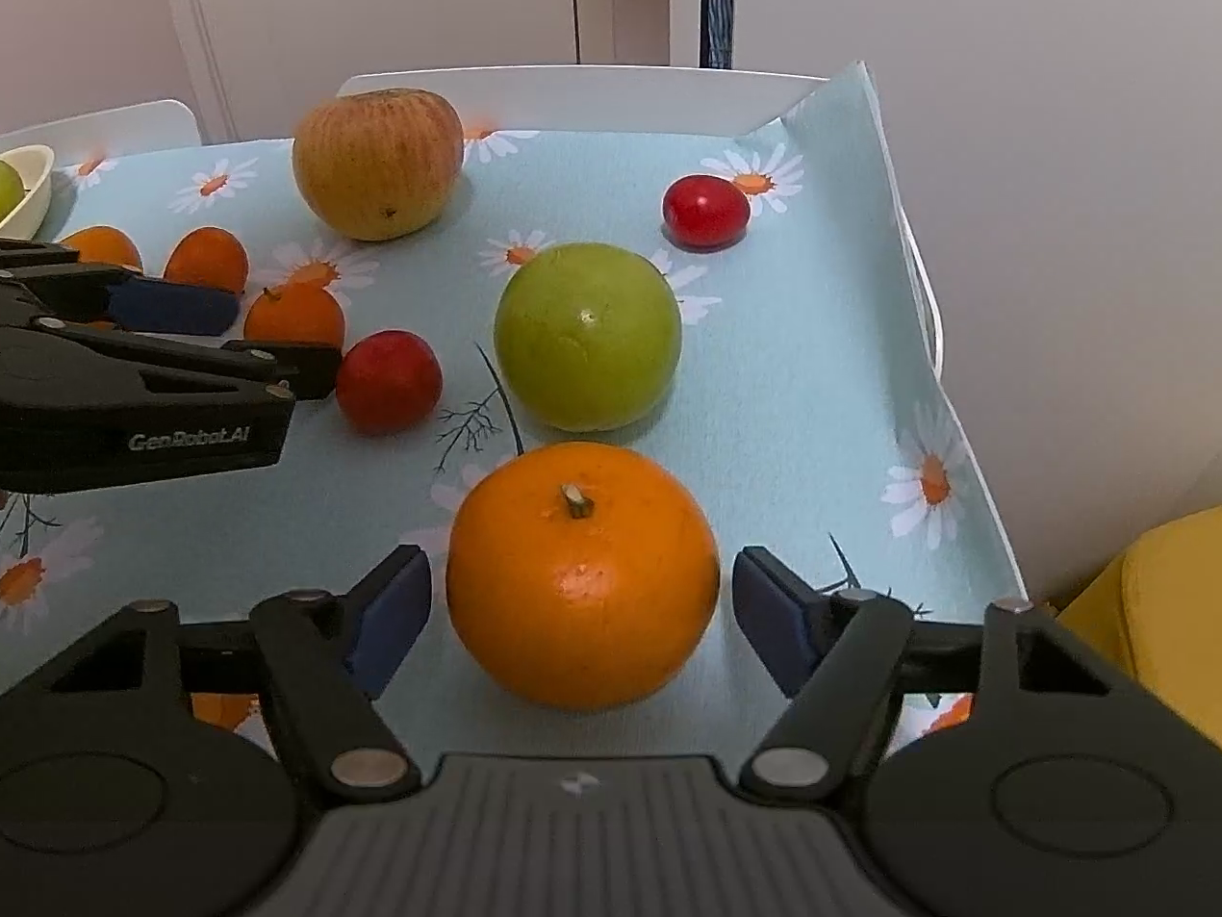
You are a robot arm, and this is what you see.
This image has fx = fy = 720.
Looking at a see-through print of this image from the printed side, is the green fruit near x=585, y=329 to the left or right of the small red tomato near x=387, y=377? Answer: right
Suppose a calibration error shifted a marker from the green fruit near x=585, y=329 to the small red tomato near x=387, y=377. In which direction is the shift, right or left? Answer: left
